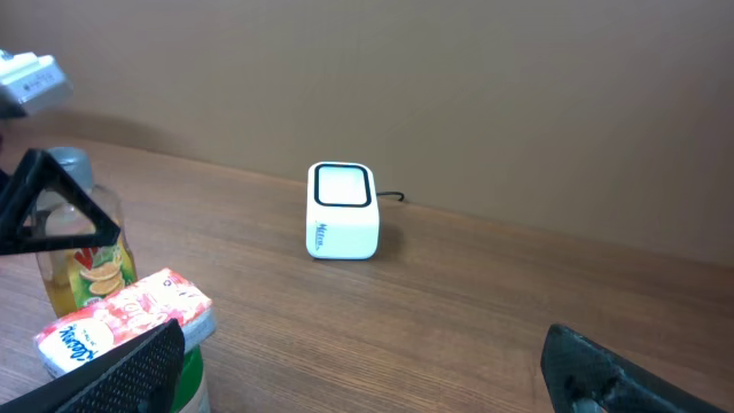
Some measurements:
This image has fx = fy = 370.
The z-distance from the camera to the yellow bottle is 0.26 metres.
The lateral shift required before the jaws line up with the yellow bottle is 0.20 metres left.
